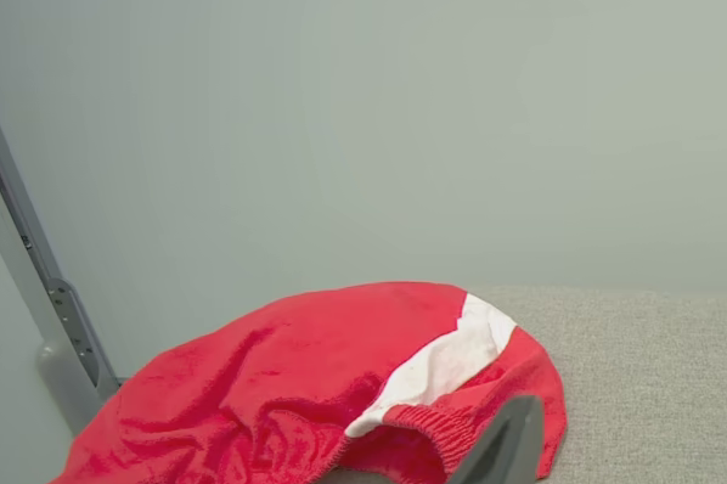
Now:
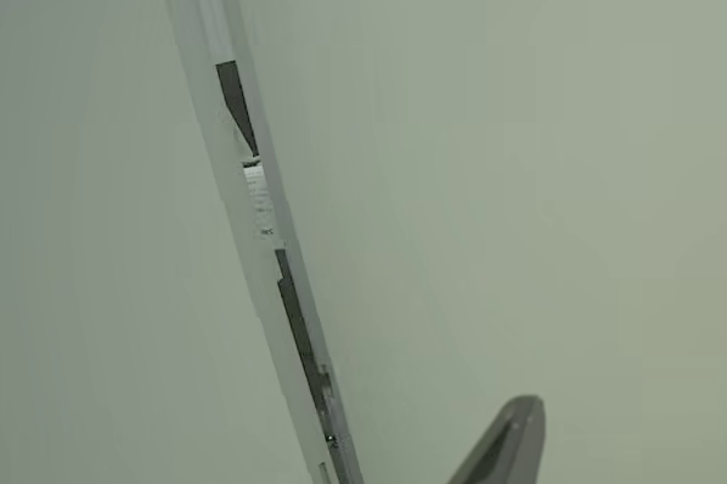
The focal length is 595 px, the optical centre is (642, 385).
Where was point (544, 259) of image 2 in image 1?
out of view
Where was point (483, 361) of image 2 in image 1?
[163, 67]
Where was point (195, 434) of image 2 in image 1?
out of view
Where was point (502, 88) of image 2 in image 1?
out of view
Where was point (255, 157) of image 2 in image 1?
out of view
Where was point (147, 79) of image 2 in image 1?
out of view
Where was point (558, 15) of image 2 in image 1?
out of view
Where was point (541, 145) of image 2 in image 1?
out of view
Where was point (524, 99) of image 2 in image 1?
out of view
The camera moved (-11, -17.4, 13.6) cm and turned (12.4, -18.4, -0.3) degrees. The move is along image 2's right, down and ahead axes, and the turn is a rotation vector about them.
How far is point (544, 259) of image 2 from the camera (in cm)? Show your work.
Same point in image 1: out of view, so can't triangulate
Estimated depth ≈ 65.9 cm
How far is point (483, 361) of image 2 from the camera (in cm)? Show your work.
Same point in image 1: (163, 67)
Lens distortion: too large to triangulate
Estimated depth ≈ 72.7 cm
